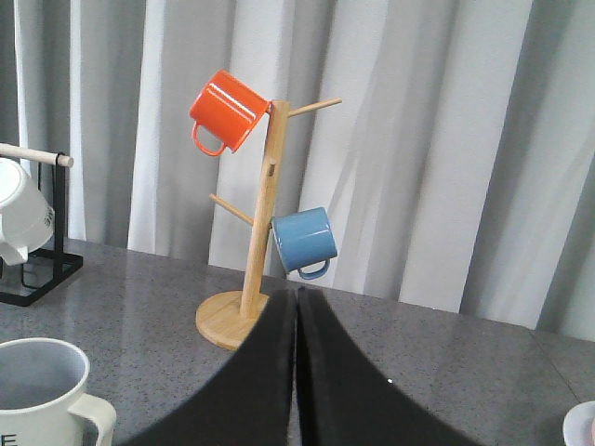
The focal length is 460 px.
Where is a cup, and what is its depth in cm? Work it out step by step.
Location: (228, 109)
Endpoints: (196, 98), (247, 135)
Apparent size = sqrt((247 - 196)^2 + (135 - 98)^2) = 63 px
True size: about 6.6 cm
Distance = focal length * true size / apparent size = 460 * 6.6 / 63 = 48.2 cm
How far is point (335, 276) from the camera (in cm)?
73.7
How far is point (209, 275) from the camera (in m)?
0.718
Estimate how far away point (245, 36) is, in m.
0.644
